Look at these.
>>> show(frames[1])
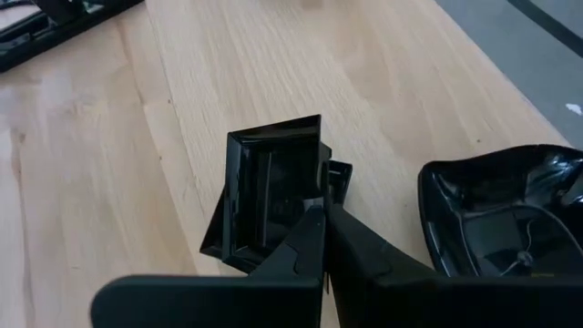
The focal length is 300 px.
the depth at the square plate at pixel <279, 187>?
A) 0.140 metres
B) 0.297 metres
A) 0.140 metres
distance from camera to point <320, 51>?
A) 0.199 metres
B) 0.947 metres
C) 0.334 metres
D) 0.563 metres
A) 0.199 metres
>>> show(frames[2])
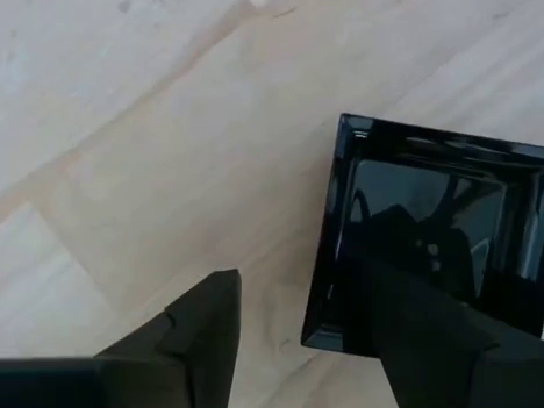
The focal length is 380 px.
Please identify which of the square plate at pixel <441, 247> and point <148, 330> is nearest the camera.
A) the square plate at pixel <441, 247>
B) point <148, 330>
B) point <148, 330>
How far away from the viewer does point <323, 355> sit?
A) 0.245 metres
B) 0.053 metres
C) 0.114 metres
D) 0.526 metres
C) 0.114 metres
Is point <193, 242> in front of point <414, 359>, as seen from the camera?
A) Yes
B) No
B) No
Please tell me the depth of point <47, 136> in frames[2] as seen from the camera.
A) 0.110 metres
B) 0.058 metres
A) 0.110 metres
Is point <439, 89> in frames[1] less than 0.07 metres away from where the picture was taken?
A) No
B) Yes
A) No
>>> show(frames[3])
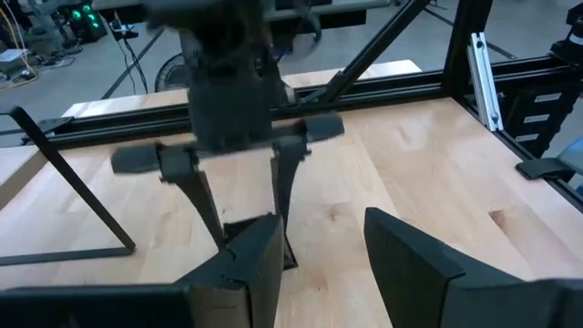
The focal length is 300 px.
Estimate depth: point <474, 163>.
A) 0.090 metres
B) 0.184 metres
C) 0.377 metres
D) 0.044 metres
C) 0.377 metres
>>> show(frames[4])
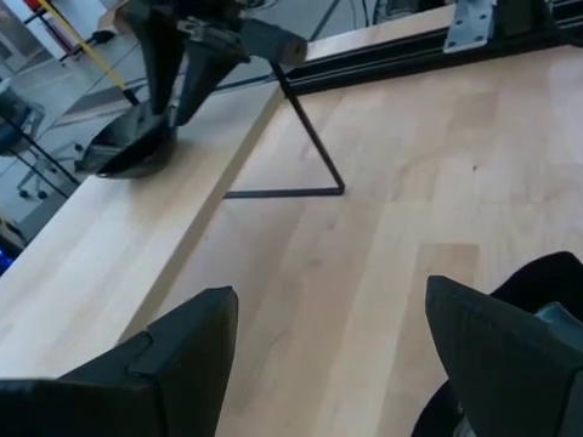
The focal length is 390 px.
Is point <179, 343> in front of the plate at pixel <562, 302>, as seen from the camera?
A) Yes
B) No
A) Yes
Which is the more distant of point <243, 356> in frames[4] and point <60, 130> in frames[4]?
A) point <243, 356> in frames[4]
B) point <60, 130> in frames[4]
B) point <60, 130> in frames[4]
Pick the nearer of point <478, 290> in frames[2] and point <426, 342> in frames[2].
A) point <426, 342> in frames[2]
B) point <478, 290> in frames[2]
A) point <426, 342> in frames[2]
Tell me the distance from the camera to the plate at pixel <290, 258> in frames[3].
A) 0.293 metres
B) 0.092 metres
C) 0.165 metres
A) 0.293 metres
